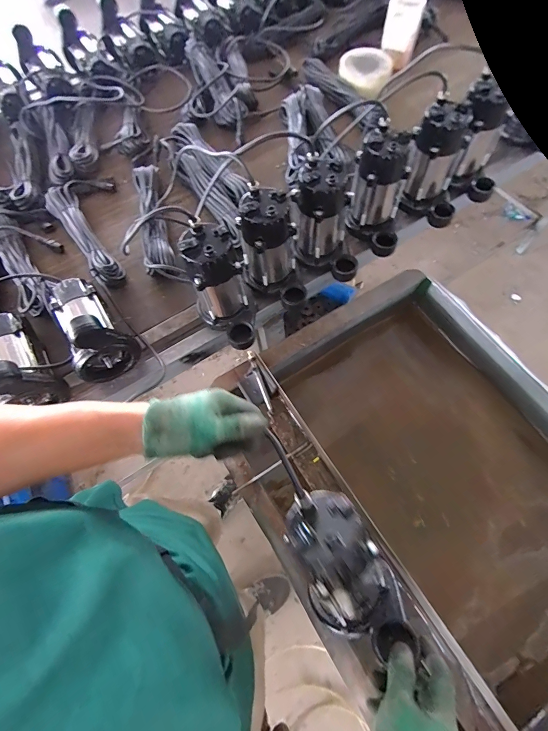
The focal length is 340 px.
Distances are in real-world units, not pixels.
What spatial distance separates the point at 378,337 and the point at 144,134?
867 mm

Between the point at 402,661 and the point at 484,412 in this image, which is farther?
the point at 484,412

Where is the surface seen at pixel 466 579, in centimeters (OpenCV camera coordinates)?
(35.3, 39.2, 62.2)

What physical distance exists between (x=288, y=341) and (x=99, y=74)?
1.017 m

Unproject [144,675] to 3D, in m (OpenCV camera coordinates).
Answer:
(-0.089, 0.213, 0.233)

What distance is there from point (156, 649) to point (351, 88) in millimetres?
1264

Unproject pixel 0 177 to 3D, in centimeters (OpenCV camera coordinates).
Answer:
(-76.5, -52.8, 95.1)

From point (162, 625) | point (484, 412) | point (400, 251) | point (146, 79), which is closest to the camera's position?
point (162, 625)

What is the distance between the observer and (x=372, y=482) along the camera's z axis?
0.777 metres

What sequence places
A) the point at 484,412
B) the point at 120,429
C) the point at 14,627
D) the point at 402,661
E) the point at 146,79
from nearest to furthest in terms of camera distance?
1. the point at 14,627
2. the point at 120,429
3. the point at 402,661
4. the point at 484,412
5. the point at 146,79

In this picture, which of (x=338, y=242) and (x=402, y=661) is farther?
(x=338, y=242)

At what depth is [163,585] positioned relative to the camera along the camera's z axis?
0.313 m

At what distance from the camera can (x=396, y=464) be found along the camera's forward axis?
0.785 m

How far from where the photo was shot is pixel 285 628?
110.8 centimetres

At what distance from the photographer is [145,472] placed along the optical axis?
119.7 cm

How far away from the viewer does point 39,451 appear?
1.084 ft

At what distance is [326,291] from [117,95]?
2.863ft

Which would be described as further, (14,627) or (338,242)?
(338,242)

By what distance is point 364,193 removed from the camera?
69.8cm

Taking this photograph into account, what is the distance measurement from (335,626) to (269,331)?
1.887 feet

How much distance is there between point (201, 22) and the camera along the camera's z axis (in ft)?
3.358

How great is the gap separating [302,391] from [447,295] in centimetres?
39.4

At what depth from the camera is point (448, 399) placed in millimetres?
772
